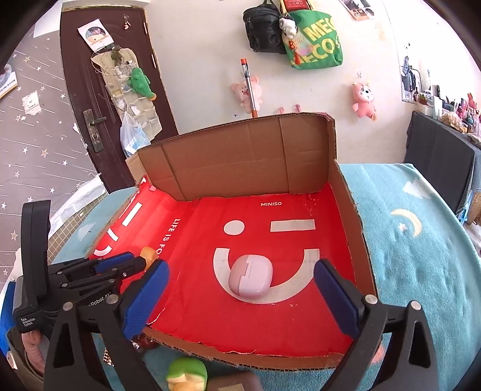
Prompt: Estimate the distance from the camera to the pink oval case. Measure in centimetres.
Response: 18.0 cm

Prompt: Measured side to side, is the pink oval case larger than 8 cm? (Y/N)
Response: N

